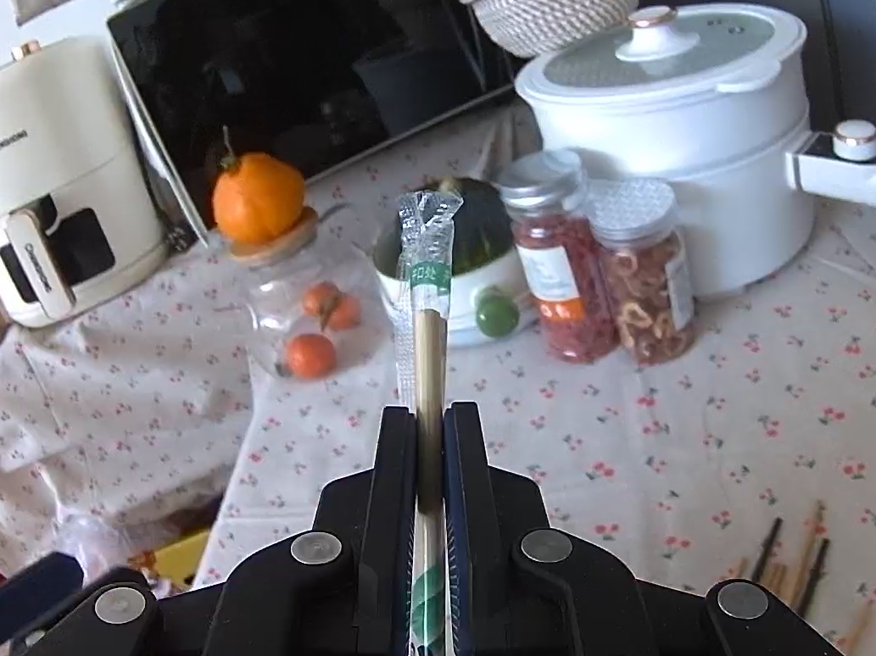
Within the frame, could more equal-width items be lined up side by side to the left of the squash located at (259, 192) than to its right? No
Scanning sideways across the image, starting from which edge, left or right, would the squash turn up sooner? Left
